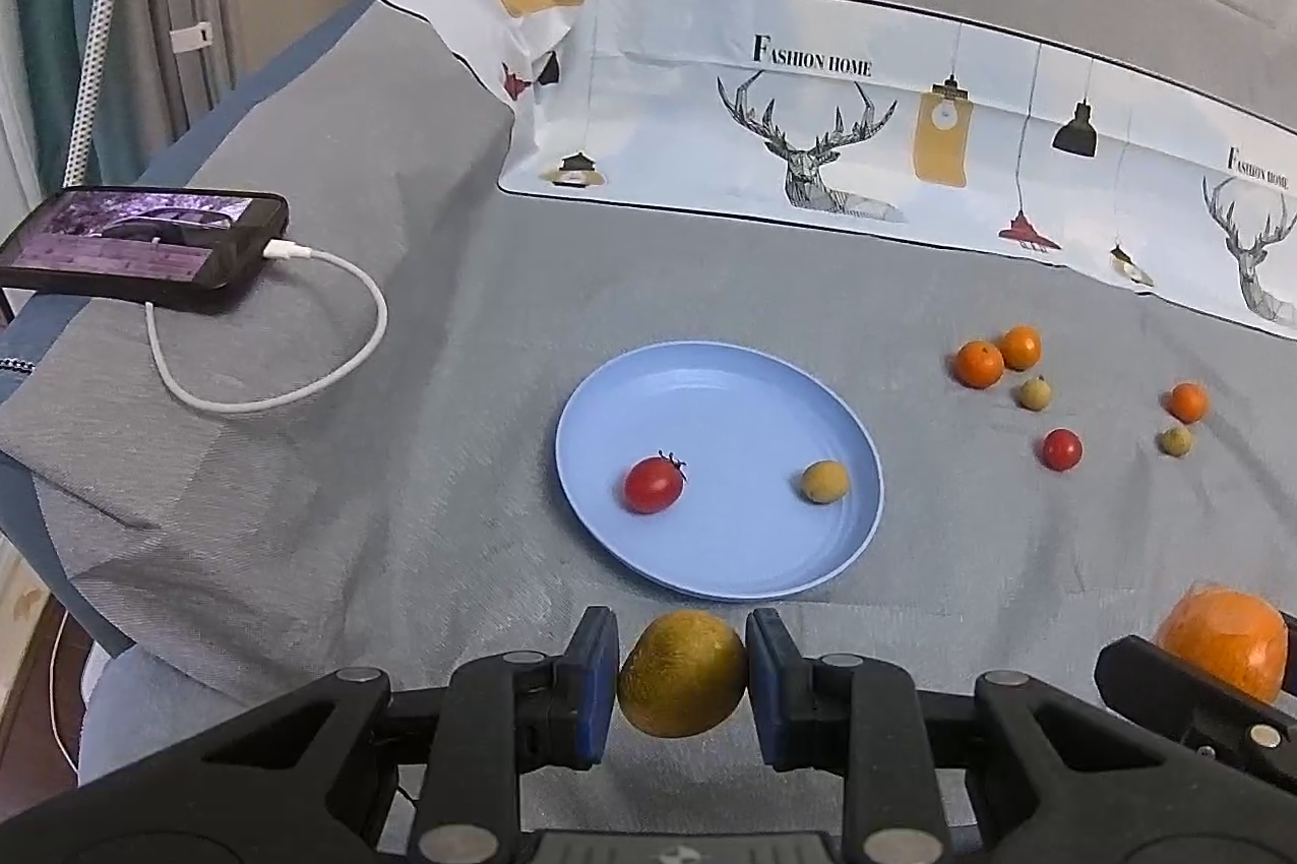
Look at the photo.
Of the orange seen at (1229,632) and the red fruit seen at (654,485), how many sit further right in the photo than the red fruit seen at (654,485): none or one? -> one
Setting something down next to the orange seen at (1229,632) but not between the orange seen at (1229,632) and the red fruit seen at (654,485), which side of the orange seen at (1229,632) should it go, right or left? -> right
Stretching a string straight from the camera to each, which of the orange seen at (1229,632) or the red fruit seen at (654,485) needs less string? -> the orange
